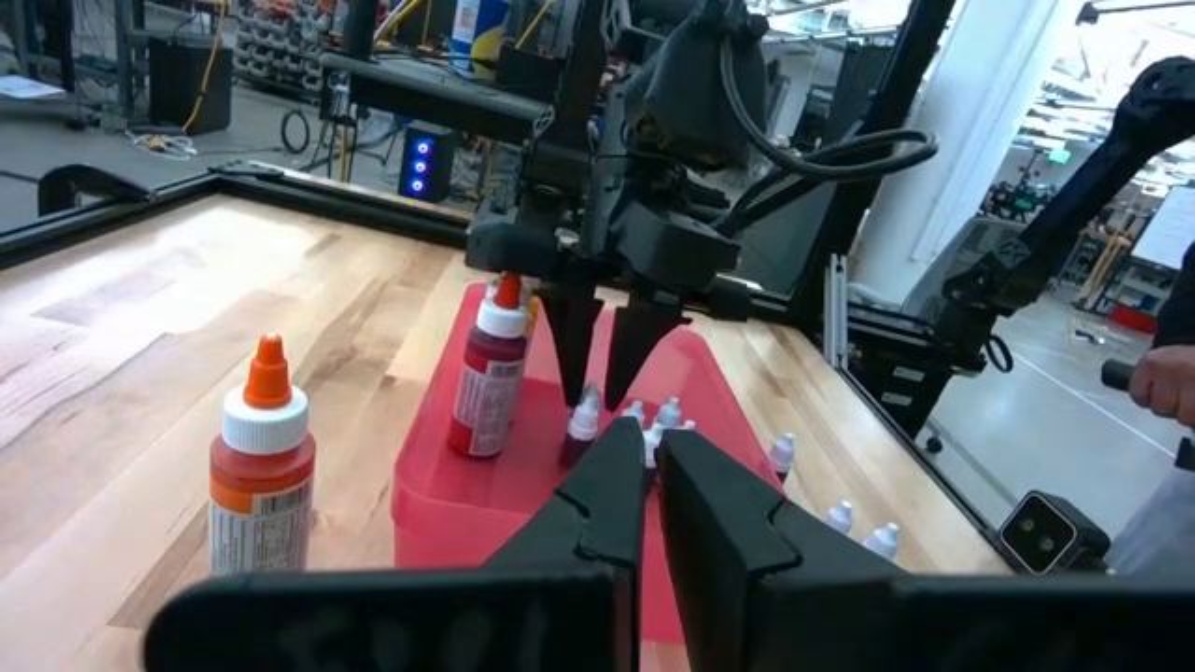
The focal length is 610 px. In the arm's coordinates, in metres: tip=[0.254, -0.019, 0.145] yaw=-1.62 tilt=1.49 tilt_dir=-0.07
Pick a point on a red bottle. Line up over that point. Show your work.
Red bottle: pixel (495, 346)
Going straight down, the gripper lands: below the picture
Error right in the picture ~ -0.048 m
Error up in the picture ~ 0.224 m
Picture right, in the arm's axes = (cos(yaw), sin(yaw)) = (cos(-1.62), sin(-1.62)) = (-0.049, -0.999)
Picture up, in the arm's axes = (-sin(yaw), cos(yaw)) = (0.999, -0.049)
Move = error right * picture right + error up * picture up = -0.048 * (-0.049, -0.999) + 0.224 * (0.999, -0.049) = (0.226, 0.037) m
Target = tip + move = (0.254, -0.019) + (0.226, 0.037) = (0.480, 0.018) m
Distance to move = sqrt(0.226**2 + 0.037**2) = 0.229 m
Lined up to begin with (within 0.02 m)? 0.229 >= 0.02, so no
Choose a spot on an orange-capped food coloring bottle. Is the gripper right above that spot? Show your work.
Orange-capped food coloring bottle: pixel (264, 447)
Going straight down, the gripper lands: below the picture
Error right in the picture ~ -0.110 m
Error up in the picture ~ 0.084 m
Picture right, in the arm's axes = (cos(yaw), sin(yaw)) = (cos(-1.62), sin(-1.62)) = (-0.049, -0.999)
Picture up, in the arm's axes = (-sin(yaw), cos(yaw)) = (0.999, -0.049)
Move = error right * picture right + error up * picture up = -0.110 * (-0.049, -0.999) + 0.084 * (0.999, -0.049) = (0.089, 0.106) m
Target = tip + move = (0.254, -0.019) + (0.089, 0.106) = (0.343, 0.087) m
Distance to move = sqrt(0.089**2 + 0.106**2) = 0.138 m
Lined up (within 0.02 m)? 0.138 >= 0.02, so no
